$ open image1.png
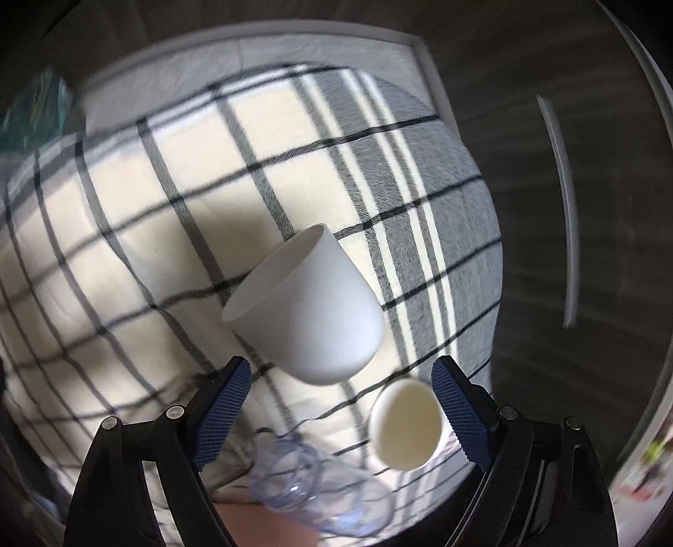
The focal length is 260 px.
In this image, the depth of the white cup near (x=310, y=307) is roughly 10.0 centimetres.
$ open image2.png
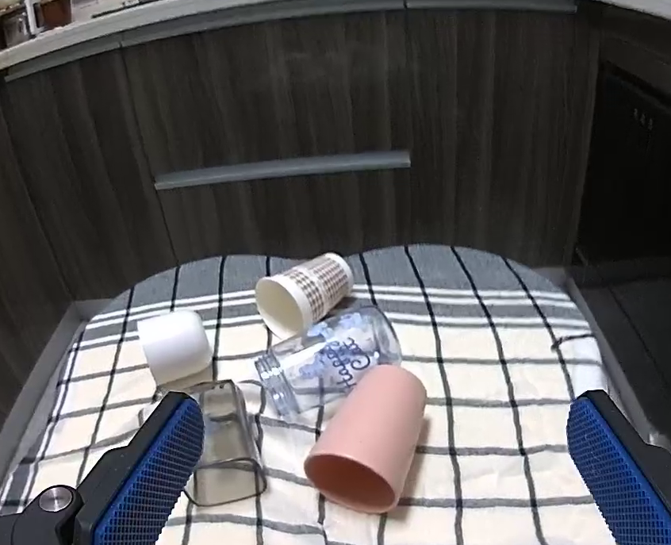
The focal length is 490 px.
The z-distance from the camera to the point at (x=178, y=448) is 10.0 centimetres.
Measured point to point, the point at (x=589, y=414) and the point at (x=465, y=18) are 94.7 centimetres apart.
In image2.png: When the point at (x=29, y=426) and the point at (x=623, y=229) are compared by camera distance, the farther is the point at (x=29, y=426).
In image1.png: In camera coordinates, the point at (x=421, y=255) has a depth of 19.6 centimetres.
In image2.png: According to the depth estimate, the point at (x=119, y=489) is 7.8 centimetres from the camera.
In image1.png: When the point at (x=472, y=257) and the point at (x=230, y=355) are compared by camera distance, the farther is the point at (x=472, y=257).
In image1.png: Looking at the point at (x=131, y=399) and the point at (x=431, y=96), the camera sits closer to the point at (x=131, y=399).
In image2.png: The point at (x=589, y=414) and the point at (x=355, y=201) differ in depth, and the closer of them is the point at (x=589, y=414).
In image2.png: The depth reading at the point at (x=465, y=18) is 85.1 centimetres.
